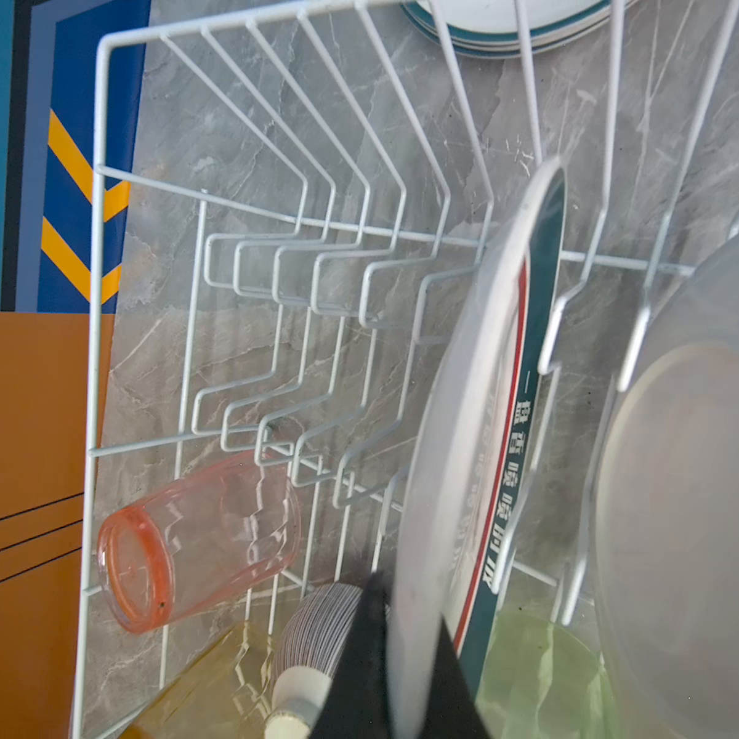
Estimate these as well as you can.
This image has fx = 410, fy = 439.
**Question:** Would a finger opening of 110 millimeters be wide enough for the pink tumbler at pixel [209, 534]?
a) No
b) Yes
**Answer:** b

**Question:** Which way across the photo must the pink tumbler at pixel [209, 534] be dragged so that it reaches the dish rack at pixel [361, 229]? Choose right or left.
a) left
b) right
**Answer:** b

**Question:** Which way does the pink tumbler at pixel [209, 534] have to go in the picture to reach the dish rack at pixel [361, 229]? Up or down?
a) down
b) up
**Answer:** b

